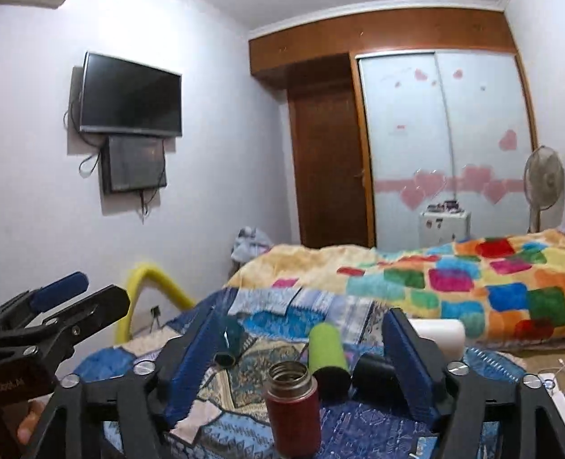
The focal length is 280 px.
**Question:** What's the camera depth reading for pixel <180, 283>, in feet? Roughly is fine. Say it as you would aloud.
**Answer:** six feet

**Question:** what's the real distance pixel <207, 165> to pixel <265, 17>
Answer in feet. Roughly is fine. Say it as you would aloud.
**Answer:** five feet

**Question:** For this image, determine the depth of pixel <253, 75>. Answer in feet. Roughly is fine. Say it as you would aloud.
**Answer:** eight feet

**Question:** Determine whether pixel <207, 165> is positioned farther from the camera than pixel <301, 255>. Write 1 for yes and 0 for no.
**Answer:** 1

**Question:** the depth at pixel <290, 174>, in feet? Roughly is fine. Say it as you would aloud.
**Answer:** ten feet

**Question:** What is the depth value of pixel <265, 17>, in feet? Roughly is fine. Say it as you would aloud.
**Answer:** seven feet

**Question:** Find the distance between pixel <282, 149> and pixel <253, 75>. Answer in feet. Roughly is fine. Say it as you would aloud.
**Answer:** three feet

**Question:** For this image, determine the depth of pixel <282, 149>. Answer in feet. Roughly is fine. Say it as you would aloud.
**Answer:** ten feet

